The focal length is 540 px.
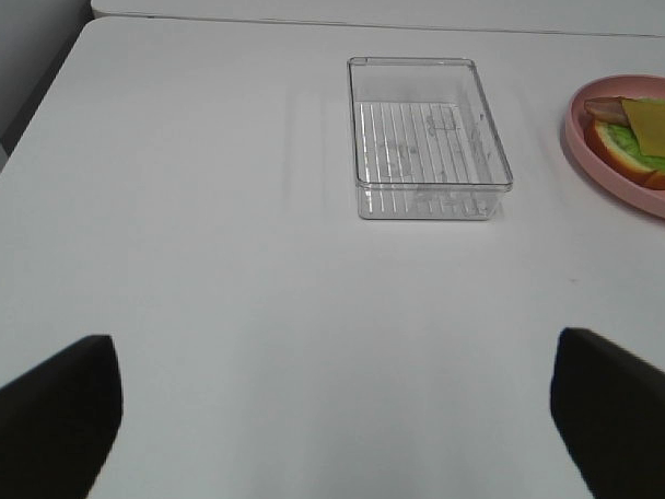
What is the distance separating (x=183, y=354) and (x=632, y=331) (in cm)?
33.3

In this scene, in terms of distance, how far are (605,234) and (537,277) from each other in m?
0.086

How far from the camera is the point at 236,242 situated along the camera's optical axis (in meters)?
0.454

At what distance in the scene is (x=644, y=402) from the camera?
9.1cm

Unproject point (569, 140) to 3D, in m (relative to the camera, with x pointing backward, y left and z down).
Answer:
(-0.535, -0.235, -0.108)

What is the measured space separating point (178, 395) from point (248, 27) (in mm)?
482

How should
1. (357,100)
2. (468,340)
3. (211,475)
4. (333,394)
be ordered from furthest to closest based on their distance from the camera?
(357,100) > (468,340) > (333,394) > (211,475)

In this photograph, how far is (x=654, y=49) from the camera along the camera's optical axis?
67.0 centimetres

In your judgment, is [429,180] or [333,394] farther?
[429,180]

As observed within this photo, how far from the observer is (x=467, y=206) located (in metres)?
0.469

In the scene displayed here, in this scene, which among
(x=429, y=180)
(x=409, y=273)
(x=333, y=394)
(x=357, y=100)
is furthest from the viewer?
(x=357, y=100)

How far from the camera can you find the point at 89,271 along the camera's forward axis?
0.430 metres

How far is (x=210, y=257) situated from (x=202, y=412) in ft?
0.425

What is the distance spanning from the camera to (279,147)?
0.531 metres

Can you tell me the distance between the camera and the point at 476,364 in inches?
15.37

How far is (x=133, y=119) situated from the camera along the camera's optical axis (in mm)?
550

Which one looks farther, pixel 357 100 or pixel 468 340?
pixel 357 100

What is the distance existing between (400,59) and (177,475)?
17.03 inches

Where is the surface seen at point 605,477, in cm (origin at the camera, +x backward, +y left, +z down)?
(-10.4, -5.1, 4.3)

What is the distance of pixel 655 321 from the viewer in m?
0.419

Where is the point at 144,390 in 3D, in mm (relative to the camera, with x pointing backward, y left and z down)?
(-371, 126, 94)

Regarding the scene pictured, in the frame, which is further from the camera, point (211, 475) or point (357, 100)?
point (357, 100)

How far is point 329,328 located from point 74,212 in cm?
24.5
